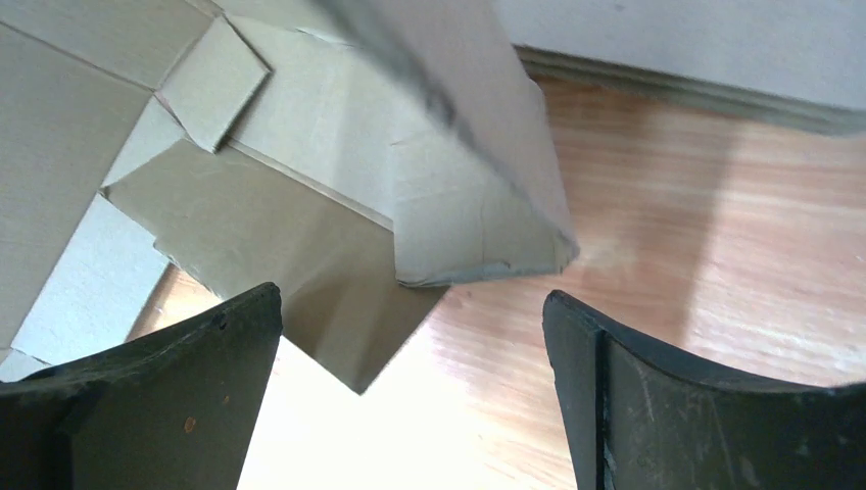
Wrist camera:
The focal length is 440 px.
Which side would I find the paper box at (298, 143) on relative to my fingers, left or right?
left

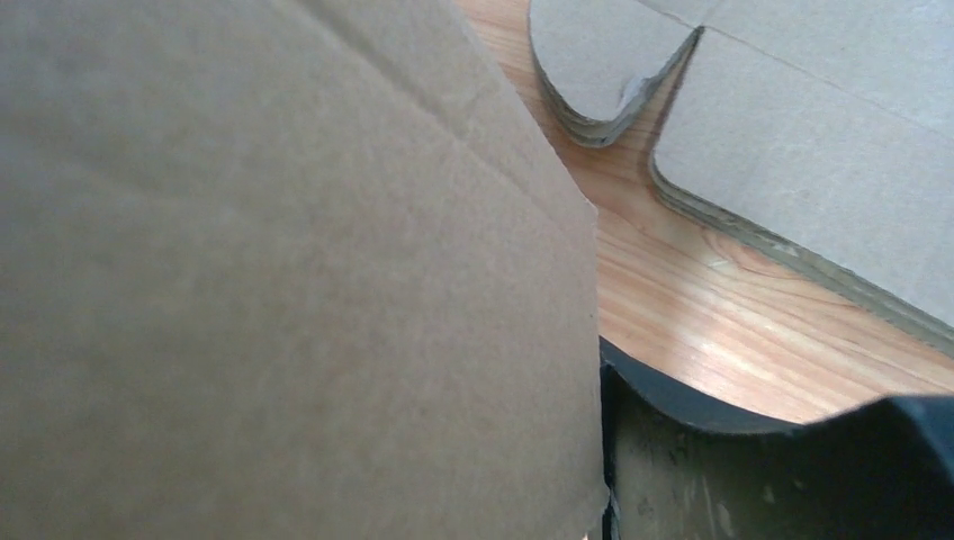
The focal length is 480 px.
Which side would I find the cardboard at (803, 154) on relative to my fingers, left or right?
right

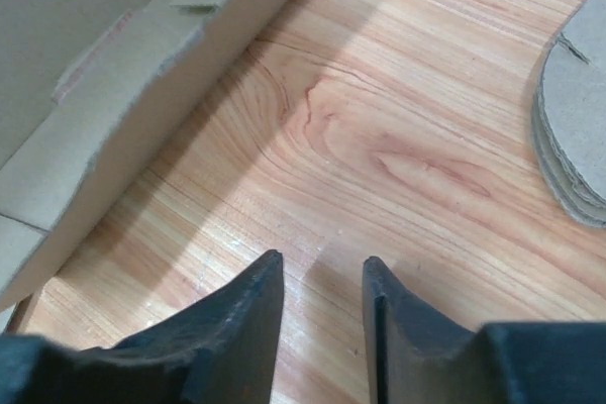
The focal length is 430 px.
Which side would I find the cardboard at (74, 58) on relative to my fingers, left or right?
left

